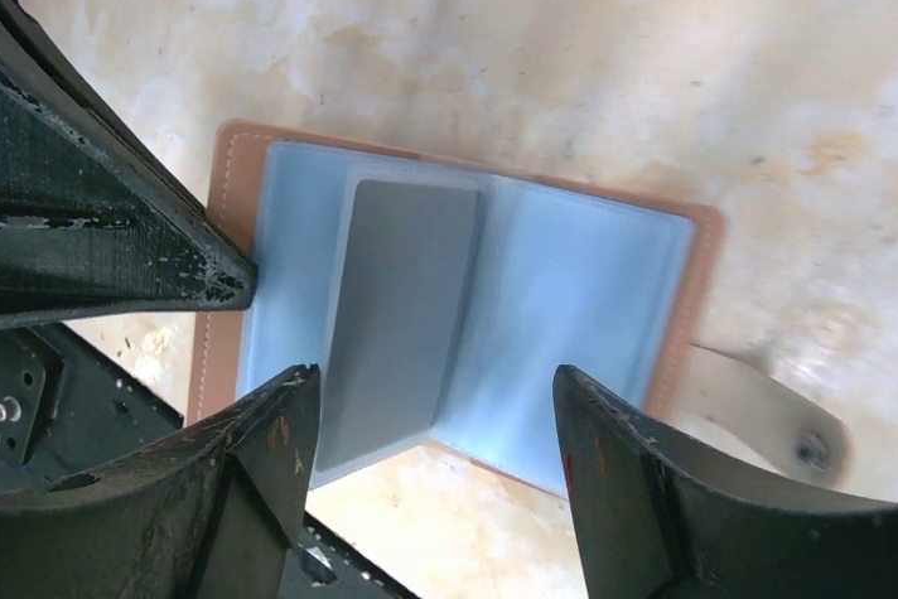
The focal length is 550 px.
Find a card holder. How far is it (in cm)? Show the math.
Location: (457, 278)
Opposite edges: (253, 305), (653, 369)
Size in the image = sqrt((653 - 253)^2 + (369 - 305)^2) = 405 px
True size ≈ 12.1 cm
Distance = focal length * true size / size in the image = 550 * 12.1 / 405 = 16.4 cm
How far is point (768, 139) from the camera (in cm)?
15.3
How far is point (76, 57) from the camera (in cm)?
23.9
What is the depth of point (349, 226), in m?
0.132
